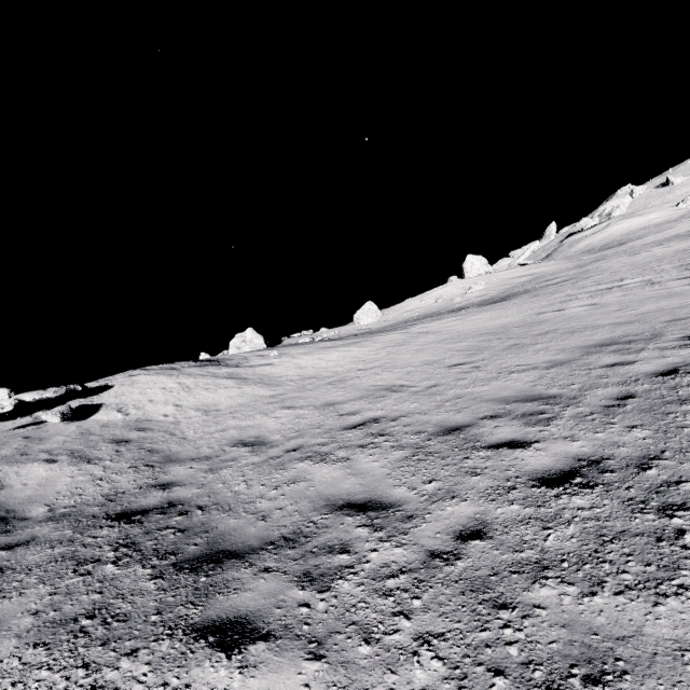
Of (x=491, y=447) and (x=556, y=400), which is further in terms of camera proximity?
(x=556, y=400)

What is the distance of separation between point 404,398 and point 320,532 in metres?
5.07

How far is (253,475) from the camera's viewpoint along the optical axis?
609 cm

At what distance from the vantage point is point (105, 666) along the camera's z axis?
2.64 m

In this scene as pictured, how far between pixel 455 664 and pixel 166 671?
2.08 metres

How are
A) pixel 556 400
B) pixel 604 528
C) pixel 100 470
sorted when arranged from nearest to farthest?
pixel 604 528 → pixel 556 400 → pixel 100 470

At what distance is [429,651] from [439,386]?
6901mm

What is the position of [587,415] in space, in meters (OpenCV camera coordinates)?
(3.77, 1.10, 5.38)

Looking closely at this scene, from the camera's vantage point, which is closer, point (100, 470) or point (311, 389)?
point (100, 470)

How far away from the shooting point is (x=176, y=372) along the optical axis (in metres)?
16.2

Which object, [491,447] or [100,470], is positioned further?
[100,470]

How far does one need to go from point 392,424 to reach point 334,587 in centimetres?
407

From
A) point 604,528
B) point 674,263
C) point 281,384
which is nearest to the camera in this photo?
point 604,528

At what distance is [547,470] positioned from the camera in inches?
165

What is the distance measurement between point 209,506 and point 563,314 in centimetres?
1515

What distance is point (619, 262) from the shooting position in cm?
2781

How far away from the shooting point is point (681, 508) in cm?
309

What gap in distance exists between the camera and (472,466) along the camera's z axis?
4.70 metres

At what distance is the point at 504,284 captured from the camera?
34.7 m

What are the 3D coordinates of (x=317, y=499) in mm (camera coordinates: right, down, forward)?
(-382, 2149, 4793)

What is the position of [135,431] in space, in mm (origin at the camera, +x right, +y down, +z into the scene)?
(-5788, 2396, 9523)

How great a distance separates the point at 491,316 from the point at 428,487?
54.5ft

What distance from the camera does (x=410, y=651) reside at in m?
2.45
